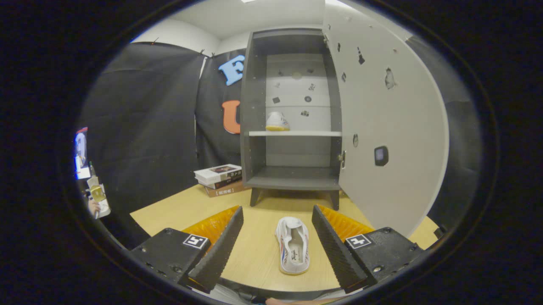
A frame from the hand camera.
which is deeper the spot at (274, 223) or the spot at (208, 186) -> Looks like the spot at (208, 186).
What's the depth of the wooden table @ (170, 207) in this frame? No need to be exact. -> Maybe 41 centimetres.
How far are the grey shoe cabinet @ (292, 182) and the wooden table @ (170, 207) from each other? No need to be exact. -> Just about 54 centimetres.
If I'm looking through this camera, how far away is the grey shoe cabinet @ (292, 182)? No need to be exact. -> Close to 48 centimetres.
